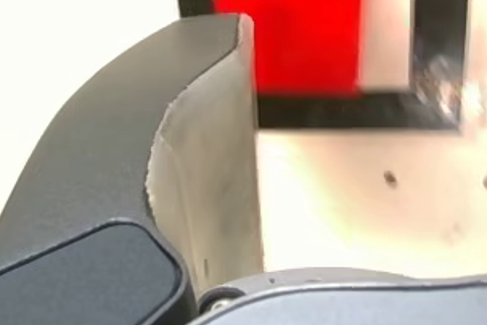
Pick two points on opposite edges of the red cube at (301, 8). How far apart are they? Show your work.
Physical size ≈ 3.9 cm
Edge pixels: (216, 8), (360, 8)
Size in the image = 360 - 216 = 144 px
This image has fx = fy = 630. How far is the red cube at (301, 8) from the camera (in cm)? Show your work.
Depth = focal length * physical size / size in the image = 630 * 3.9 / 144 = 17.1 cm
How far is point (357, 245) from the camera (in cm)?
25.8
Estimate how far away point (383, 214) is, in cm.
24.9
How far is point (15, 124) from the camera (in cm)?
25.6
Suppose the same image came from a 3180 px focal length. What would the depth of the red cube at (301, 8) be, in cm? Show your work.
Depth = focal length * physical size / size in the image = 3180 * 3.9 / 144 = 86.1 cm
